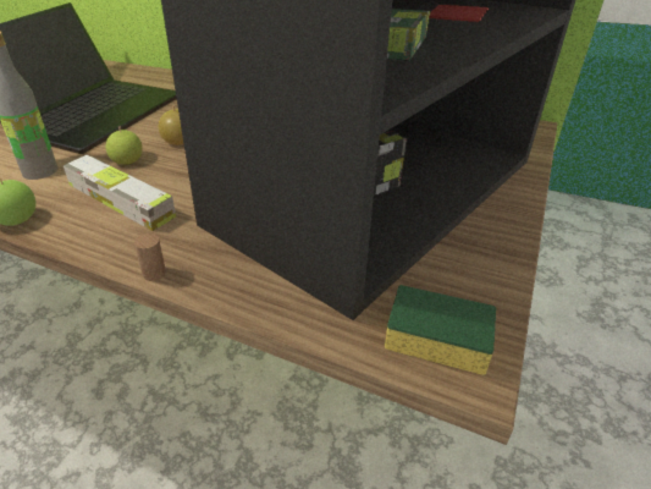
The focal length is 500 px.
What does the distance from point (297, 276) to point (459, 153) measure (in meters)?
0.398

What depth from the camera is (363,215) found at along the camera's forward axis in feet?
1.573

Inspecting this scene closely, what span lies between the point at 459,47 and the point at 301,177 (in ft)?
0.803

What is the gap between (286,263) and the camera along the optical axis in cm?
59.5

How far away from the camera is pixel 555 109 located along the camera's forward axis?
0.982m

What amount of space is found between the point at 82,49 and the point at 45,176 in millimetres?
435

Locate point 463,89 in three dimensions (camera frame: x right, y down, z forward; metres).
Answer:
(0.220, -0.252, 0.841)

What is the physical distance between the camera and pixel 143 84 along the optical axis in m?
1.103

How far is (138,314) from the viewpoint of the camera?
4.583 feet

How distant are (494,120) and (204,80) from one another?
0.503m

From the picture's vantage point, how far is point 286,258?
0.591 m

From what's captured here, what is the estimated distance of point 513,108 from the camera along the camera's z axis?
0.807 metres

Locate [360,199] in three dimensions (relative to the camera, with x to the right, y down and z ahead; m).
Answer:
(0.031, -0.041, 0.467)

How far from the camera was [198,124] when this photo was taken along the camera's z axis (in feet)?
1.889
